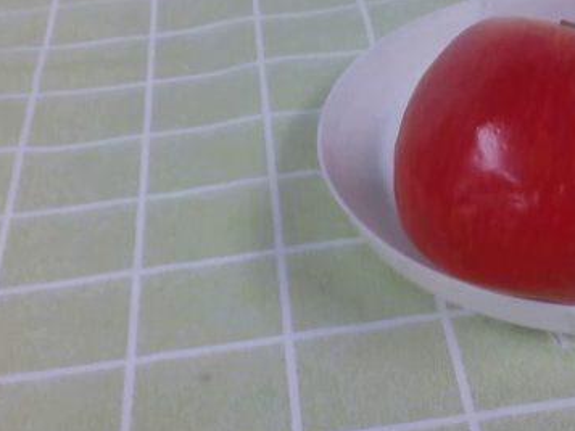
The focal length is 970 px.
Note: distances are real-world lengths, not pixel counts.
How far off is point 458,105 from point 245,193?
0.380 ft

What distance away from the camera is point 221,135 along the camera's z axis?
0.38m

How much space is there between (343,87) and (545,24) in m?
0.10

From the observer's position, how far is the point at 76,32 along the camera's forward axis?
18.04 inches

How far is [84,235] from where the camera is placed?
1.126 ft

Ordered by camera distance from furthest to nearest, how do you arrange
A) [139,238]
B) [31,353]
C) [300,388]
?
[139,238], [31,353], [300,388]

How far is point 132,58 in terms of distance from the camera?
0.43m

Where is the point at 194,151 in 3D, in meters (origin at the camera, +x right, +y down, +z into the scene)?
(-0.035, -0.024, 0.374)

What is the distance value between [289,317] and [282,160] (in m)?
0.08

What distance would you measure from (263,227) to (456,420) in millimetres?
105

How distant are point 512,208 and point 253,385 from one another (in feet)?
0.30

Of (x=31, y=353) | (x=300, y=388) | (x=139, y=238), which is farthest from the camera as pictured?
(x=139, y=238)

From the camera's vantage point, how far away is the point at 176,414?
27.6 cm

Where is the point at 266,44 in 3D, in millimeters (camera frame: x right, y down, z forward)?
(-9, -75, 429)

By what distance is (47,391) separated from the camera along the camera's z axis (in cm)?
29.0

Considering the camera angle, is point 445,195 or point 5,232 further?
point 5,232

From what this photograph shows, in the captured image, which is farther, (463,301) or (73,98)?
(73,98)

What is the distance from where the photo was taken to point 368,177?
1.097ft

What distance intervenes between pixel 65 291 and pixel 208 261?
0.155 feet

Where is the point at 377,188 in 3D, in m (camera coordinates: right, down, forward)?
(0.031, -0.009, 0.332)

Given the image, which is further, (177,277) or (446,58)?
(177,277)

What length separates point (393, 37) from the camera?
1.227 ft

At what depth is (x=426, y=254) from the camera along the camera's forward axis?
0.897 feet
